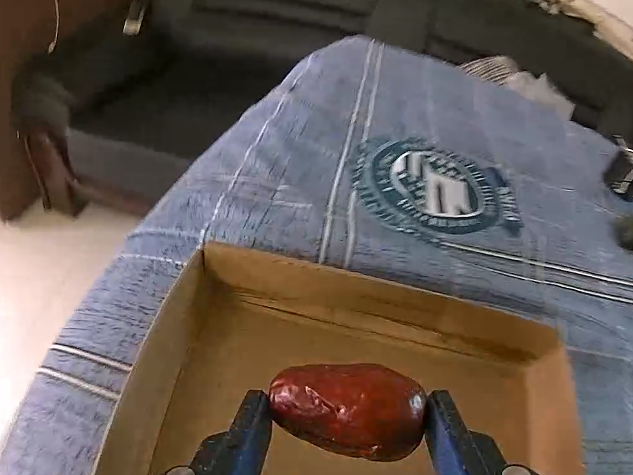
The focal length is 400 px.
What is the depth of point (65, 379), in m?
0.156
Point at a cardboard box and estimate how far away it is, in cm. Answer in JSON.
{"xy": [376, 308], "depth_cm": 20.2}
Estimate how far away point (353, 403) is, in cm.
10.2
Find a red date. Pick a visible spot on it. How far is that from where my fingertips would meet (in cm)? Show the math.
Where the fingertips would meet: at (347, 399), depth ≈ 13.1 cm
Red date: at (348, 411), depth ≈ 10.2 cm
Forward = object depth − fingertip depth = 10.2 − 13.1 = -2.9 cm
Right of the fingertips ≈ 0.0 cm
Down from the fingertips ≈ -0.4 cm
Total distance = √(forward² + right² + down²) = √((-2.9)² + 0.0² + (-0.4)²) = 2.9 cm
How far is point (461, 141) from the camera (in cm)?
37.7
